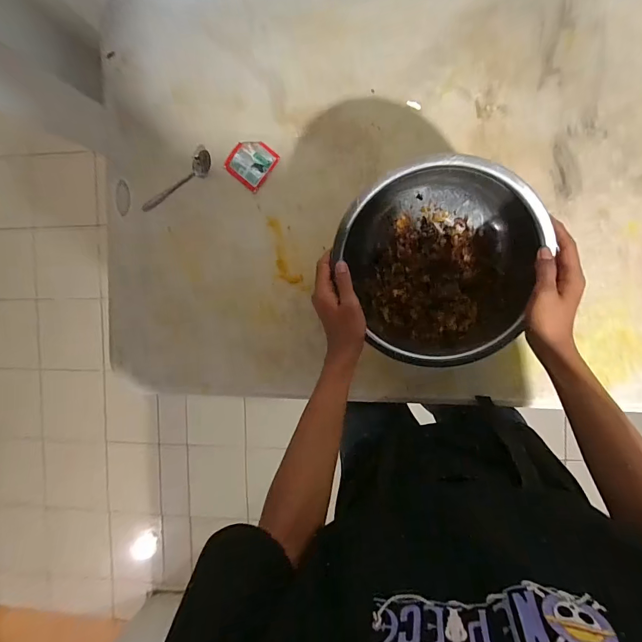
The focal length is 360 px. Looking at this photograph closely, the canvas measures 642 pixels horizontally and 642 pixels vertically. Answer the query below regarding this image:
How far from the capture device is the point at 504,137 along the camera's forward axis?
0.571 meters

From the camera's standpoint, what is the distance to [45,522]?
5.504ft

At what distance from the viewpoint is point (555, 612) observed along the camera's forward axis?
22.3cm

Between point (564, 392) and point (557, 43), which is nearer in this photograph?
point (564, 392)

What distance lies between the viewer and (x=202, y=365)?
716 millimetres

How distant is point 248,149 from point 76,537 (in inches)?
73.61

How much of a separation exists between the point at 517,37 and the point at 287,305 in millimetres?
599

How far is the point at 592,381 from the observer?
396 mm

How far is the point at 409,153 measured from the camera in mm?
606

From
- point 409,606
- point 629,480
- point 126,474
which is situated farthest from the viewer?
point 126,474

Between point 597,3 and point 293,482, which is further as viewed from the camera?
point 597,3

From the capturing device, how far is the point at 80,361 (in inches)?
66.59

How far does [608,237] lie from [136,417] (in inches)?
64.89

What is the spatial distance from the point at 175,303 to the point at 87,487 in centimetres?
137.8

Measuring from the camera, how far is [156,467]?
1570mm

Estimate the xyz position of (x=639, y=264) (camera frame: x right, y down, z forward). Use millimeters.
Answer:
(524, -94, 553)

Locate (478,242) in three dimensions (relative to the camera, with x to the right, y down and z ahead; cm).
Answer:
(23.9, -12.1, 52.6)

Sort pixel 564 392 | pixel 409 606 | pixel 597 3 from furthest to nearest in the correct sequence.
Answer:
pixel 597 3
pixel 564 392
pixel 409 606

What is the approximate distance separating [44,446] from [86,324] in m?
0.516

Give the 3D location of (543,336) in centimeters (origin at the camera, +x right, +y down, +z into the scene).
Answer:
(26.6, 1.6, 41.6)

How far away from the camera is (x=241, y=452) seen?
154.0 centimetres

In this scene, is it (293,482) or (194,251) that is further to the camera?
(194,251)

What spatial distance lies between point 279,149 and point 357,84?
6.98 inches
